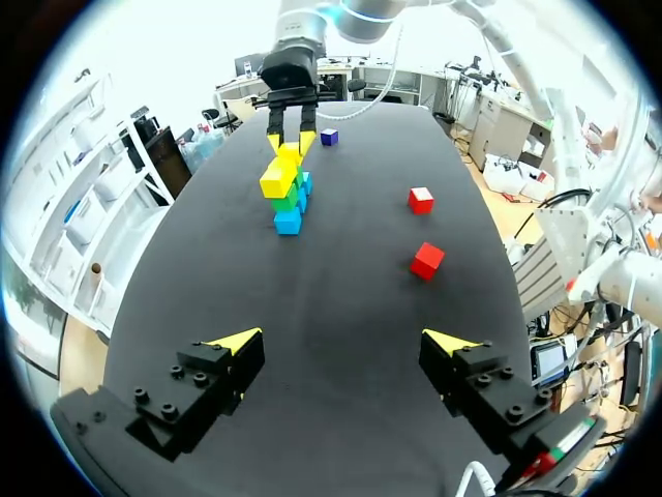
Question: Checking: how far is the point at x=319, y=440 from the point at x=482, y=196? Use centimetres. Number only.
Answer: 48.0

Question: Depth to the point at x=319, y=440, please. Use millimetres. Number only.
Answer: 160

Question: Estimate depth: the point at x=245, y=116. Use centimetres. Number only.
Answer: 166.9

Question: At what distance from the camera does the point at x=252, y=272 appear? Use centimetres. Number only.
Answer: 28.3

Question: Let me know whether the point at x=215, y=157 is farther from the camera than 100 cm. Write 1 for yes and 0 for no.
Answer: 0

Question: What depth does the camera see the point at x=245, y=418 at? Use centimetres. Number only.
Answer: 17.1

